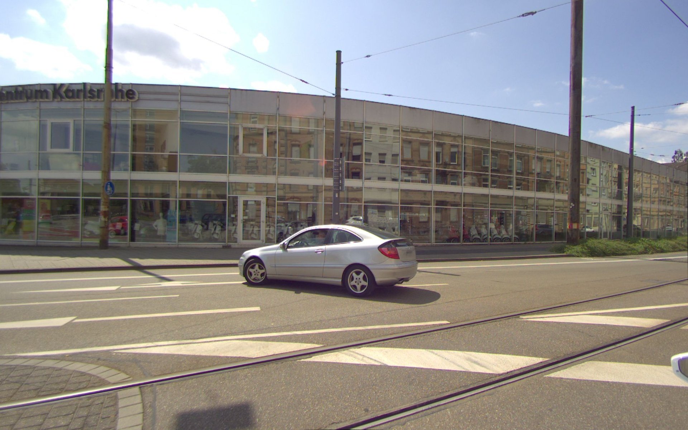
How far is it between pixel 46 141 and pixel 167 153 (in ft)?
18.1

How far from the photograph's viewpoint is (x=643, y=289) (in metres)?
7.59

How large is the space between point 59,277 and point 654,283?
1398 centimetres

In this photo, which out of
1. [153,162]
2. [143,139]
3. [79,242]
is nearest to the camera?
[79,242]

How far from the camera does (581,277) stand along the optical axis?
8960mm

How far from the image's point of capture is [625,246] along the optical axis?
1853cm

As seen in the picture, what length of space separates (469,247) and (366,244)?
1109cm

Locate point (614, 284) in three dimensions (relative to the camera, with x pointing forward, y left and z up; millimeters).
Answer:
(8084, -6139, -1477)

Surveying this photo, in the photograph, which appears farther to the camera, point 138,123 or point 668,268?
point 138,123

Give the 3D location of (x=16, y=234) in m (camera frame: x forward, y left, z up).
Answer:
(16.35, 15.30, -0.77)

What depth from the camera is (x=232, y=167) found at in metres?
16.4

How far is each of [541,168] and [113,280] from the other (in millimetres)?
36593

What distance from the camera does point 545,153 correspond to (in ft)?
76.0

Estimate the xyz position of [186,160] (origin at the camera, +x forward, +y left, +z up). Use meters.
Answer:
(16.15, 7.33, 2.50)

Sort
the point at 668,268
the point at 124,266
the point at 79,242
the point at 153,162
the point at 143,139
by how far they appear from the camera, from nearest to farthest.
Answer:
the point at 124,266 < the point at 668,268 < the point at 79,242 < the point at 153,162 < the point at 143,139

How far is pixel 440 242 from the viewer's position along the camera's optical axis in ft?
60.7

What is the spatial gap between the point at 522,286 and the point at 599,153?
2563 centimetres

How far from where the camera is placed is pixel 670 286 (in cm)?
802

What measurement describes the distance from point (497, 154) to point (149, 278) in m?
25.6

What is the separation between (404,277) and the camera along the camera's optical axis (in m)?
6.82

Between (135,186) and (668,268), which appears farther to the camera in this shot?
(135,186)

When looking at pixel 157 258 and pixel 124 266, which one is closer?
pixel 124 266

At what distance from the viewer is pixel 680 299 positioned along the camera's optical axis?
6.68 meters
